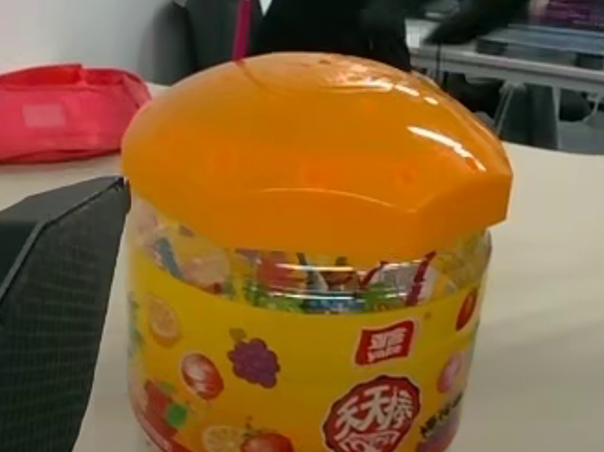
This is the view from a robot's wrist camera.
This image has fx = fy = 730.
1. Where in the image can you see a jar?
(303, 342)
2. Any idea how far the spot at pixel (484, 189) is from the spot at pixel (279, 165)? Round it. Reply in plain English.
It's about 0.07 m.
